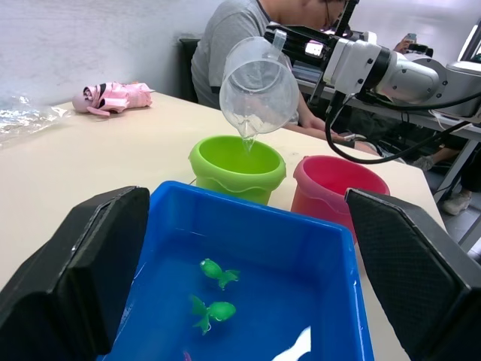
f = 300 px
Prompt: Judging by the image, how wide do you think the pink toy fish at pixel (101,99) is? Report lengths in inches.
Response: 2.4 in

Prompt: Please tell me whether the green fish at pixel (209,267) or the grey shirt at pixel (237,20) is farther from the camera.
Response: the grey shirt

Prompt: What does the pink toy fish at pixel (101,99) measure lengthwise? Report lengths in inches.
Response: 6.7 in

